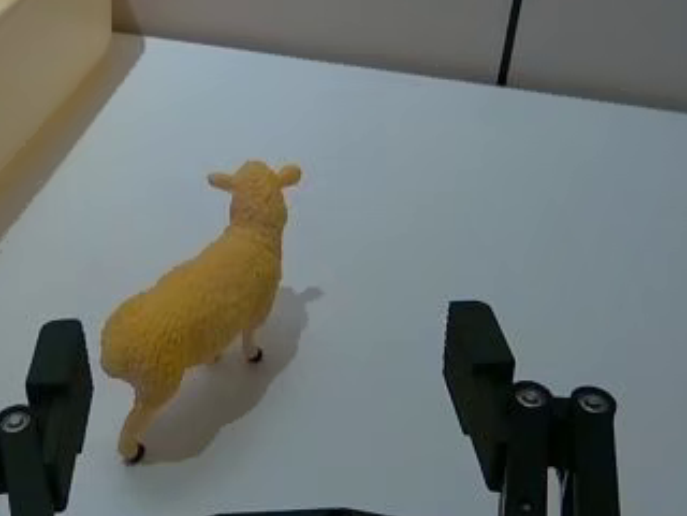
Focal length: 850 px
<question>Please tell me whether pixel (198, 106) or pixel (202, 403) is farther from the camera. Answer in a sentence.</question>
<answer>It's pixel (198, 106).</answer>
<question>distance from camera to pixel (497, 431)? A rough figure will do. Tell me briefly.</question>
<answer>Close to 16 cm.</answer>
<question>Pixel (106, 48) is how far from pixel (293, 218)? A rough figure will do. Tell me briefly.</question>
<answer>16 cm</answer>
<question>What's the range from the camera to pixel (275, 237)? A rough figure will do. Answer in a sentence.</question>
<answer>I'd say 27 cm.</answer>
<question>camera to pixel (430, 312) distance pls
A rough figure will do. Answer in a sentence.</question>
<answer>I'd say 32 cm.</answer>
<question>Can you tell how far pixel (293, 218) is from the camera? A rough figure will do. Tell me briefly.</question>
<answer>Depth: 36 cm.</answer>
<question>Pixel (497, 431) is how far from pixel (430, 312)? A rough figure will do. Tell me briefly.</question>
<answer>Approximately 17 cm.</answer>
